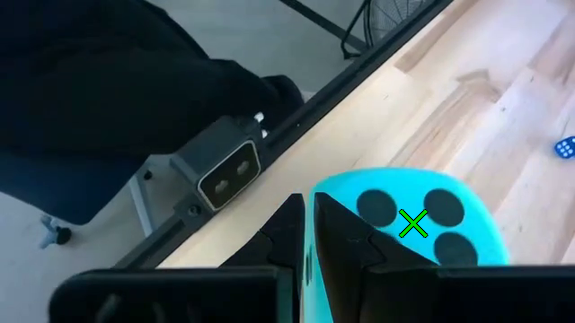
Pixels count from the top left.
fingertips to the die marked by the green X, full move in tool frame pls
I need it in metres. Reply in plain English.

Move the gripper 0.041 metres to the right, 0.011 metres down and 0.006 metres forward.

